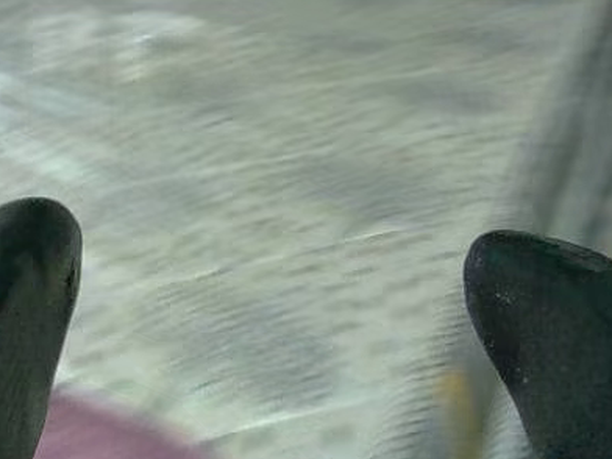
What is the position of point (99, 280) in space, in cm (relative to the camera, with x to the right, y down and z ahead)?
(-11.2, 2.7, 33.4)

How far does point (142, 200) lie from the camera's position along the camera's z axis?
39.7 cm

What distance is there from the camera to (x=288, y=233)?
36.8cm

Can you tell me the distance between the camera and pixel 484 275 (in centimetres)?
10.2

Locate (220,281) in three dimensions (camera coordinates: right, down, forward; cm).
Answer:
(-4.6, 2.7, 33.4)

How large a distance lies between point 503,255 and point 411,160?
34.5cm

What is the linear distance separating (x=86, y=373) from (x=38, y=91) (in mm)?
349

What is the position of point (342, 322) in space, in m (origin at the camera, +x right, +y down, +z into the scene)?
(0.017, 0.044, 0.309)

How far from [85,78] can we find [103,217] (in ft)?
0.769

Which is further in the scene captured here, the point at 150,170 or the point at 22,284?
the point at 150,170

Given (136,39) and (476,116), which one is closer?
(476,116)

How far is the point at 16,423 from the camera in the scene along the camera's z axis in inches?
2.89

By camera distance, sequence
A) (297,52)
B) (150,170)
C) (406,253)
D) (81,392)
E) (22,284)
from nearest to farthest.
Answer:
(22,284), (81,392), (406,253), (150,170), (297,52)

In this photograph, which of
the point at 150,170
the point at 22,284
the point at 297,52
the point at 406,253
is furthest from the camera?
the point at 297,52

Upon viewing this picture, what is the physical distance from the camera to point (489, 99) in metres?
0.513

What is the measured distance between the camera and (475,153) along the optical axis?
441 mm

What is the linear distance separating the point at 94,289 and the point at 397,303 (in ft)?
0.515

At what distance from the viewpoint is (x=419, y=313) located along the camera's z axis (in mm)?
315

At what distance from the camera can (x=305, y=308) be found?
317mm

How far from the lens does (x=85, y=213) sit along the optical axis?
0.386 meters

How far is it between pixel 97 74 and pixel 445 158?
1.077ft

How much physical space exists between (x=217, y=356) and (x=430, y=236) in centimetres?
14.3
